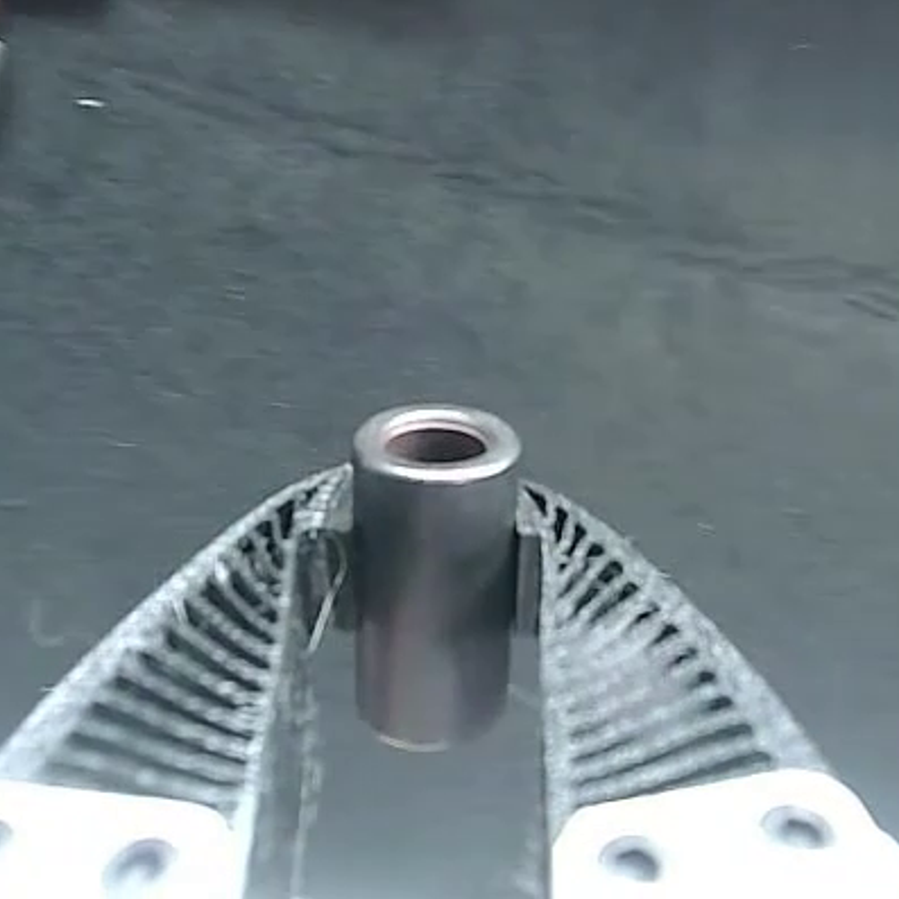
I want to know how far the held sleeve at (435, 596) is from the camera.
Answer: The camera is separated from the held sleeve at (435, 596) by 12.1cm.
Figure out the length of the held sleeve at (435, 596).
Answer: Tip to tip, the held sleeve at (435, 596) measures about 4.3cm.
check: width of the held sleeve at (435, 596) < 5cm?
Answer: yep
